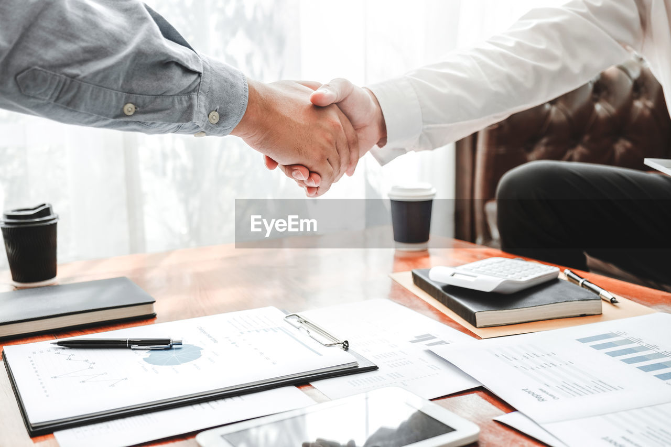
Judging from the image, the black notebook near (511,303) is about 0.207 m long.
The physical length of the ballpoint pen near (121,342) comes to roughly 0.127 m.
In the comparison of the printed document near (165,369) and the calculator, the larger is the printed document.
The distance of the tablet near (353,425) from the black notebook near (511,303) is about 0.304 m.
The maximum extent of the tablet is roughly 0.227 m.
